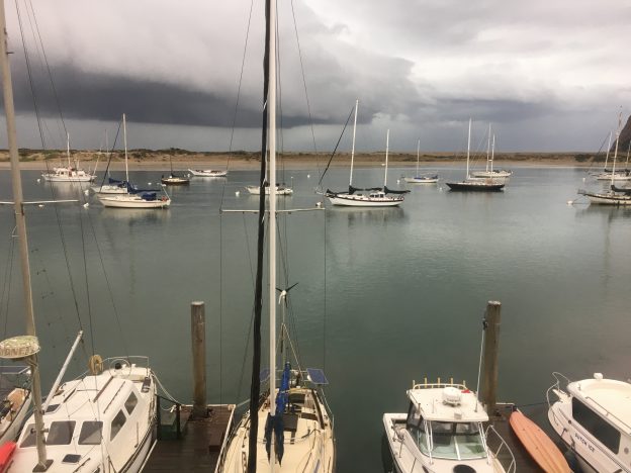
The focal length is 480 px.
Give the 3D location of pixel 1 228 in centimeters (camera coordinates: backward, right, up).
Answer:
(-5438, -3589, 87)

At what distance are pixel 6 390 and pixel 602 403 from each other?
1898 cm

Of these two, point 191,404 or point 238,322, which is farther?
point 238,322

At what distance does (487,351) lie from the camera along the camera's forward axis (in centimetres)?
1694

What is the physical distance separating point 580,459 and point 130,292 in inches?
1108

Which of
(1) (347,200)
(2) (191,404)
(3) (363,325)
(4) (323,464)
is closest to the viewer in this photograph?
(4) (323,464)

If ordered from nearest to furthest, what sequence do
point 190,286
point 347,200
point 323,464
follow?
point 323,464 → point 190,286 → point 347,200

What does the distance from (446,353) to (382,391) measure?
516 cm

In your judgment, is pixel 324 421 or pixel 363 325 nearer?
pixel 324 421

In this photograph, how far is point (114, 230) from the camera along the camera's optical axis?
57406mm

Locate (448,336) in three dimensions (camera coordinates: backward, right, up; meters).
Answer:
(-25.50, 7.13, -5.34)

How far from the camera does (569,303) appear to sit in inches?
1247

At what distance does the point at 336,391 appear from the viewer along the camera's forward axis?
1970 centimetres

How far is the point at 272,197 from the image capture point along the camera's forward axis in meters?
9.80

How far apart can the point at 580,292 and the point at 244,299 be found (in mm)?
24047

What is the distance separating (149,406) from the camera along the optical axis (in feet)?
49.0

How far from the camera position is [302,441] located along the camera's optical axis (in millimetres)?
12859

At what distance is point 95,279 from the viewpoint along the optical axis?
36.1m

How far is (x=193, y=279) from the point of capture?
36.0 m

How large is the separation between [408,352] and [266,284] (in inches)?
489

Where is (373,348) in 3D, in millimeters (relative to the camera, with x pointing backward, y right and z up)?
(-23828, 2913, -5597)

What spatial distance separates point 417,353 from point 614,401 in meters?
10.0

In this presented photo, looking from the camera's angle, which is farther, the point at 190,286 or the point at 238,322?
the point at 190,286
